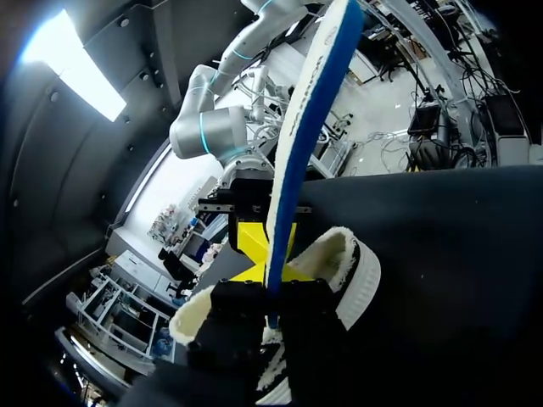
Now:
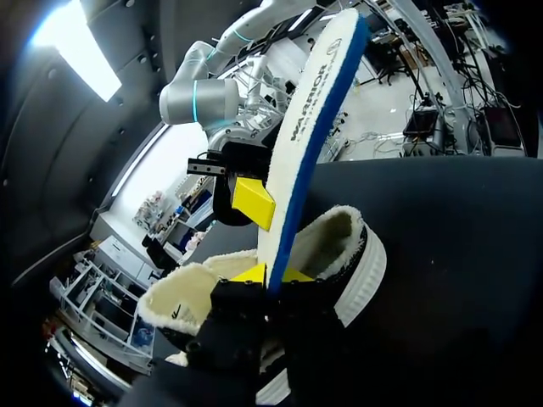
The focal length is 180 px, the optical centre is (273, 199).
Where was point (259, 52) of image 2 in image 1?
[259, 61]
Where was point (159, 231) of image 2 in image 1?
[174, 244]
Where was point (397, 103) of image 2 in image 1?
[400, 98]
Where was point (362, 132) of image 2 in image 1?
[369, 132]
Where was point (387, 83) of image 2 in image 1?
[388, 80]
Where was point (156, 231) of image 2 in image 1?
[172, 244]
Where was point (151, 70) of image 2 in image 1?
[154, 87]
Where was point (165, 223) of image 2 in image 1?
[180, 235]
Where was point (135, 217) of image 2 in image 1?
[150, 231]
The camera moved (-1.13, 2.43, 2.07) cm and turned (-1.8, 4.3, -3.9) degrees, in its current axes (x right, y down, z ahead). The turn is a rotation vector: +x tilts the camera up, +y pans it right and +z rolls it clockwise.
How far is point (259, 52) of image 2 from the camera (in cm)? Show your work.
In image 1: (259, 61)
Lens distortion: too large to triangulate
Estimated depth: about 401.4 cm
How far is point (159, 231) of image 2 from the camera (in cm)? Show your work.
In image 1: (174, 244)
Lens distortion: too large to triangulate
Estimated depth: about 394.7 cm
